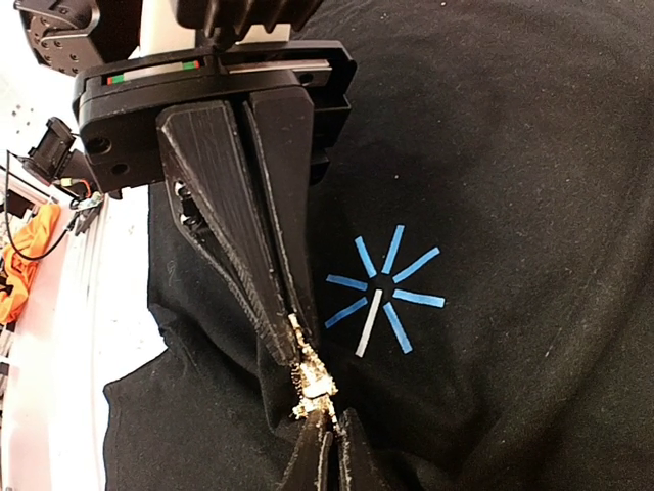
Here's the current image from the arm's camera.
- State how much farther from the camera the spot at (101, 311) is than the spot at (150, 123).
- approx. 18.5 centimetres
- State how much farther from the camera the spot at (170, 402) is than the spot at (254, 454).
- approx. 4.3 centimetres
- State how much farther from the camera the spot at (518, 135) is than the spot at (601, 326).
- approx. 4.7 centimetres
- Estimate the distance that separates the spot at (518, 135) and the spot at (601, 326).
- approx. 8.4 centimetres
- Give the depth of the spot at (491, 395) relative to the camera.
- approx. 9.4 centimetres
